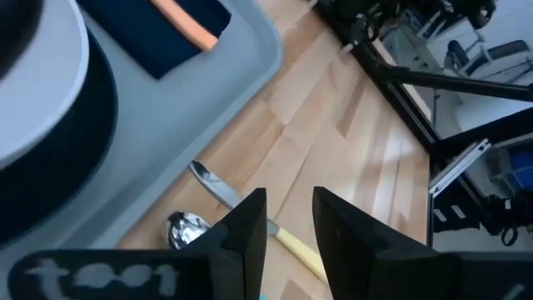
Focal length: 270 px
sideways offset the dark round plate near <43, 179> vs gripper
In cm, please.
left: 13.5cm
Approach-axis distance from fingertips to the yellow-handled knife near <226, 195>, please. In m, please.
0.121m
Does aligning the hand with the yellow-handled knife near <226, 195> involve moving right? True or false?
false
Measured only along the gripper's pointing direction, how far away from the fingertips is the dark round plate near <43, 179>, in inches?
1.4in
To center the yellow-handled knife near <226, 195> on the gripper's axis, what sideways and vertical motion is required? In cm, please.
left: 4.8cm, down: 6.5cm
